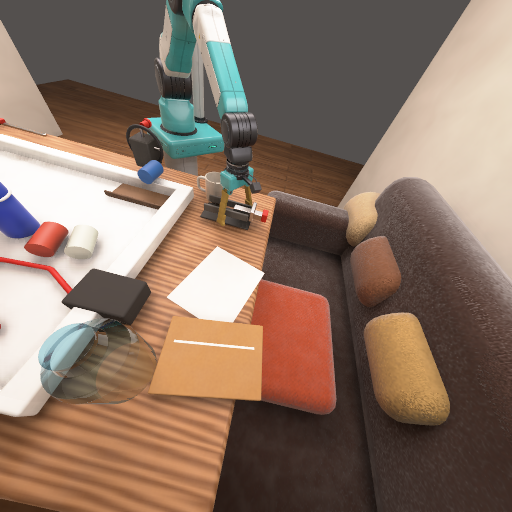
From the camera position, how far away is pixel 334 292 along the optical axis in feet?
3.531

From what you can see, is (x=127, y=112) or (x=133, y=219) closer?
(x=133, y=219)

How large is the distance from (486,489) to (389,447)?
0.820 ft

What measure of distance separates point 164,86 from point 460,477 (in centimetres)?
142.5

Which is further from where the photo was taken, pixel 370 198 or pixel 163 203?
pixel 370 198

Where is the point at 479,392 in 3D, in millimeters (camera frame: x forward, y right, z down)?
(414, 495, 302)

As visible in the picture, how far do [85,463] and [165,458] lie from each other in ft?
0.394

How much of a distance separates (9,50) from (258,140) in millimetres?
2652

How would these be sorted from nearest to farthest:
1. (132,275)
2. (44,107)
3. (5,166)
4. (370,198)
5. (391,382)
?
(132,275) < (391,382) < (5,166) < (370,198) < (44,107)

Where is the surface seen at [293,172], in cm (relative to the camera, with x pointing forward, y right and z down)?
(266.2, 53.4, -119.0)

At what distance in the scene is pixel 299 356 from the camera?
69.4 centimetres

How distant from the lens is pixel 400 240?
0.753 m

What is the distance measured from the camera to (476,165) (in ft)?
2.669

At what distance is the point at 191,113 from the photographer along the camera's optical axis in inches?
32.86

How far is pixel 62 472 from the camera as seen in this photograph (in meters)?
0.288

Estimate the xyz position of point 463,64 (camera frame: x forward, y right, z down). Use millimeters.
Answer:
(1016, 1128, -1041)

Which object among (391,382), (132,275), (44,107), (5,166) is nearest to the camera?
(132,275)

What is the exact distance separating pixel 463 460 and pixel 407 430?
0.141 m

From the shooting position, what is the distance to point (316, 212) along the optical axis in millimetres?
1055

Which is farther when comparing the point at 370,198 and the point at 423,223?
the point at 370,198

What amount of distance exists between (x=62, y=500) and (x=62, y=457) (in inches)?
1.99

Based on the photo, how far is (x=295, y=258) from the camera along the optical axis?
1181mm

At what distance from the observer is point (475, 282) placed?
508mm
